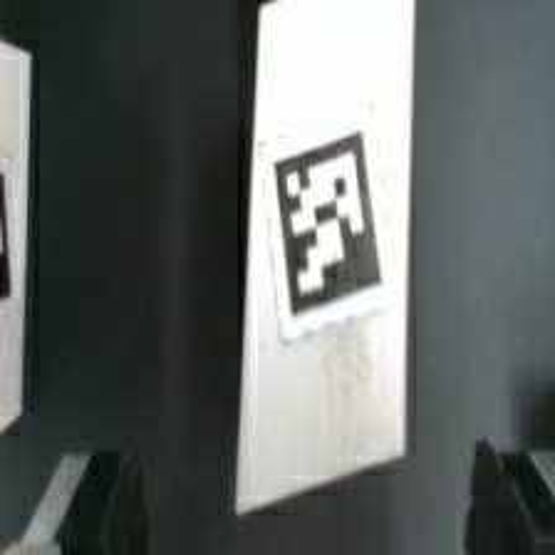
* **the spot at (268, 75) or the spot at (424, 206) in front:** The spot at (268, 75)
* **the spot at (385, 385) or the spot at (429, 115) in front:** The spot at (385, 385)
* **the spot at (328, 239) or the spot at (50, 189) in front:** The spot at (328, 239)
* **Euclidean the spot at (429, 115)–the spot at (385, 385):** 6.3 centimeters
